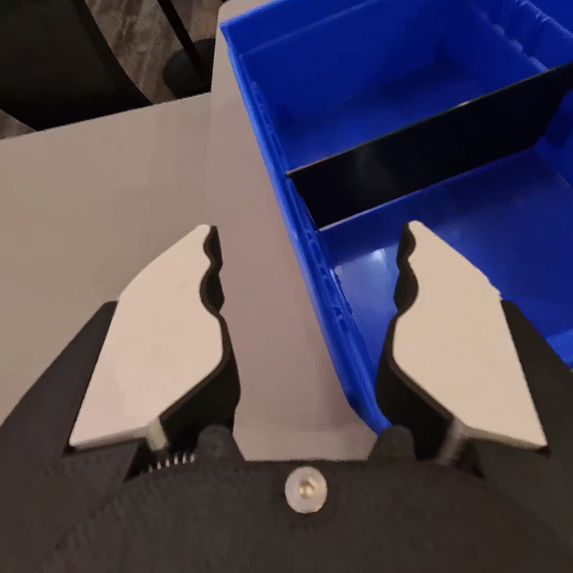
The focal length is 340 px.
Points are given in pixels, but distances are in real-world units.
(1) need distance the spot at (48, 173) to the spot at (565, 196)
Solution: 0.716 m
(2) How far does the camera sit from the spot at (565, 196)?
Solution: 0.229 m
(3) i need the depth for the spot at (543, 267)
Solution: 0.219 m
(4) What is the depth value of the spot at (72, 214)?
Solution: 0.539 m
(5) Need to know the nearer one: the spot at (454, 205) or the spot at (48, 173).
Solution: the spot at (454, 205)
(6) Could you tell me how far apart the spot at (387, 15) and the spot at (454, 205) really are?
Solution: 0.170 m
